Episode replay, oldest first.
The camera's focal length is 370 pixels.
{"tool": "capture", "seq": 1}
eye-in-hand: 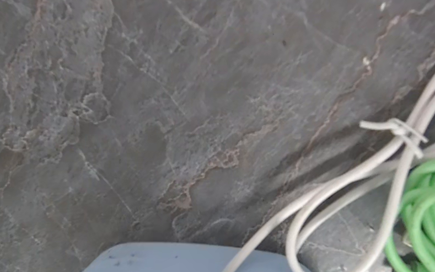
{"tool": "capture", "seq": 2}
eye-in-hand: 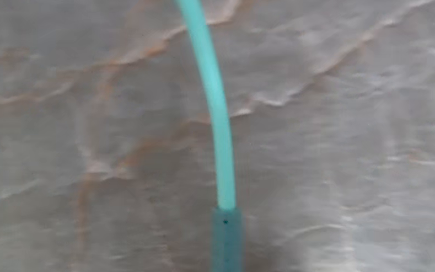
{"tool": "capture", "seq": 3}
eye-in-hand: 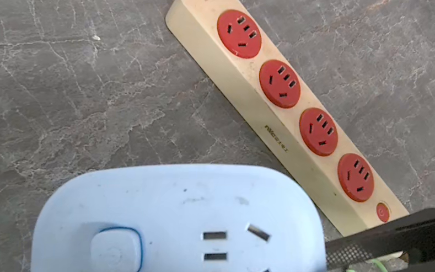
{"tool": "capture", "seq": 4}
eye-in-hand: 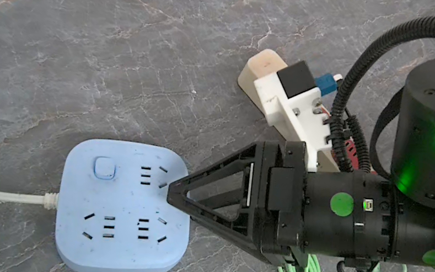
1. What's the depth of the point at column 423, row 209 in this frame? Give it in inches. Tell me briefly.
Looks like 8.1 inches.
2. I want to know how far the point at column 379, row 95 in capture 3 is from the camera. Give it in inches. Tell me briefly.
Estimated at 15.2 inches.
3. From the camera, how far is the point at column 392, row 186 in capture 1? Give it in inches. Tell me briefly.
That's 4.4 inches.
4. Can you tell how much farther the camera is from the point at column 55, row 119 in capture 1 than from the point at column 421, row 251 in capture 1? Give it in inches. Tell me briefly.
Around 1.2 inches, I think.
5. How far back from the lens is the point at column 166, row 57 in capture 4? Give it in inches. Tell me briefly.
It's about 15.8 inches away.
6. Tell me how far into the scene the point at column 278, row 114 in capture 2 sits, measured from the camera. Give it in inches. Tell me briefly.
It's 3.4 inches away.
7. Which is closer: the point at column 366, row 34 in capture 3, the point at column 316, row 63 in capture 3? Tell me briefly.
The point at column 316, row 63 in capture 3 sits closer.
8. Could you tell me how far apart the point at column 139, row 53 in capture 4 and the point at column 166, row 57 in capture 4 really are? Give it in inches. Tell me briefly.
I'd say 1.1 inches.
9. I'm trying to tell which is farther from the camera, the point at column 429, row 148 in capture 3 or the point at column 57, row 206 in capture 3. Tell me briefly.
The more distant is the point at column 429, row 148 in capture 3.
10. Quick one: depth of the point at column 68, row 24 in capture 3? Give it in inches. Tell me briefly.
Depth: 9.8 inches.
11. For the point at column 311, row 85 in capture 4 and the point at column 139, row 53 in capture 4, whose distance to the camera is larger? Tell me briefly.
Farther: the point at column 139, row 53 in capture 4
